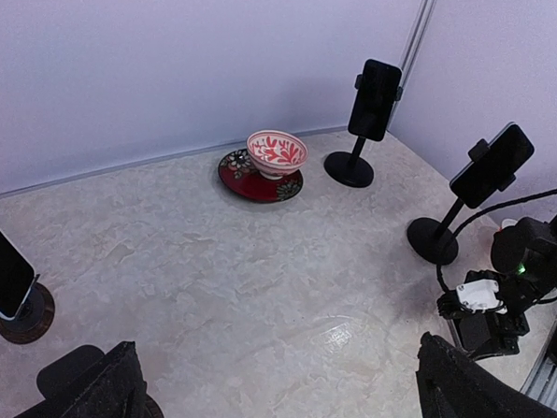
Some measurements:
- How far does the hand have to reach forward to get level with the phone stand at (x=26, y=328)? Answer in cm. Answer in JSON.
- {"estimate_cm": 14.0}
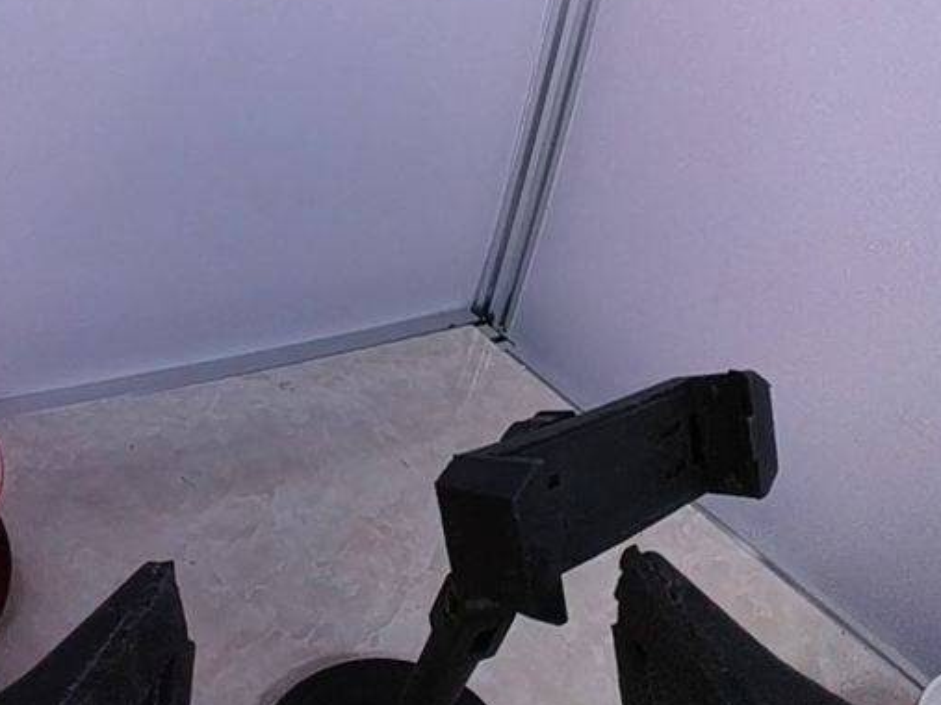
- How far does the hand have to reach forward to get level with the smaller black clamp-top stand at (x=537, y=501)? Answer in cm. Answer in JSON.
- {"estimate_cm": 0.9}
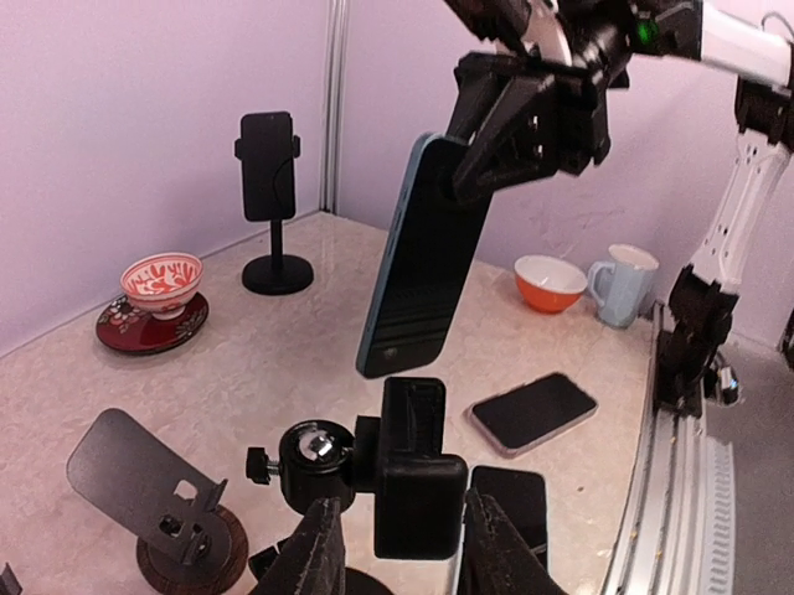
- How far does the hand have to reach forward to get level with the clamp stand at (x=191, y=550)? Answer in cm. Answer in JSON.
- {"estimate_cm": 6.8}
